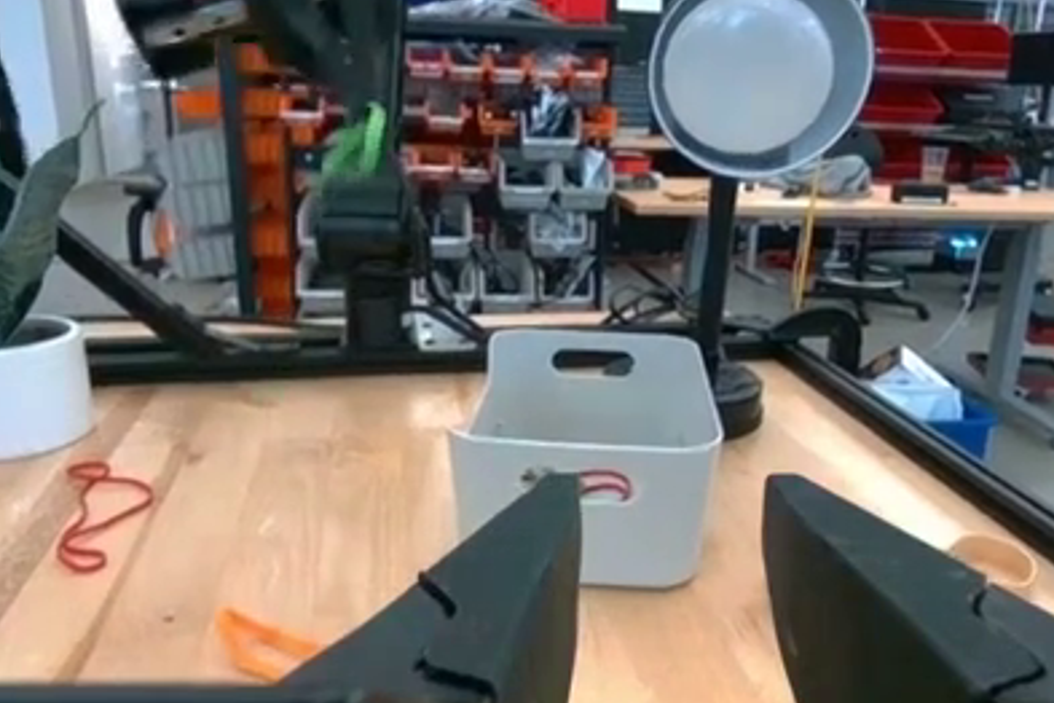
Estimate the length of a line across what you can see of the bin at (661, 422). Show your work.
True size ≈ 12.5 cm
Opposite edges: (451, 449), (713, 465)
Size in the image = sqrt((713 - 451)^2 + (465 - 449)^2) = 262 px
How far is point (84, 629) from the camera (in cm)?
39.3
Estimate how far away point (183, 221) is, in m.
2.82
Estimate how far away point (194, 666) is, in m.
0.37
